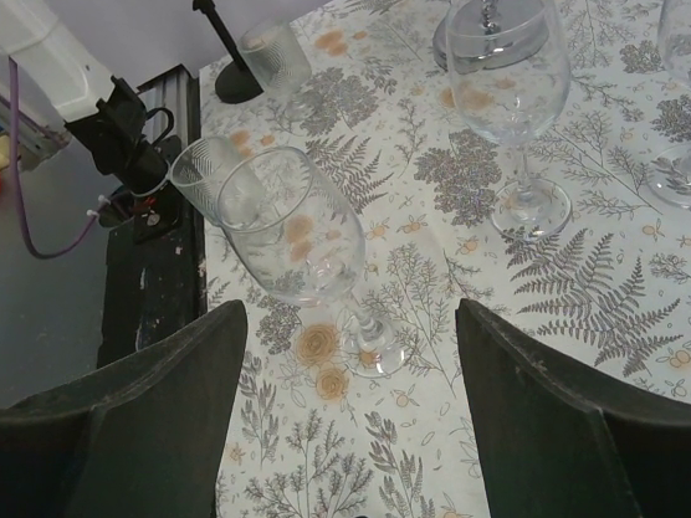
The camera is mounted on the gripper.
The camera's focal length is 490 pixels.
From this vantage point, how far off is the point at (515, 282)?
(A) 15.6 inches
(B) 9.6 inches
A
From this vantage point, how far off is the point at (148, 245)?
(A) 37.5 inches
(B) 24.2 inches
B
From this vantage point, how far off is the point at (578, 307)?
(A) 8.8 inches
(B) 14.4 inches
B
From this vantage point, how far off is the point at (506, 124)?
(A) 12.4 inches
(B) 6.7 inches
A
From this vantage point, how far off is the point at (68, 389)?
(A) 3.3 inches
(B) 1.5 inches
A
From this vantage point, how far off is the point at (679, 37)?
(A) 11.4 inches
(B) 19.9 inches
A
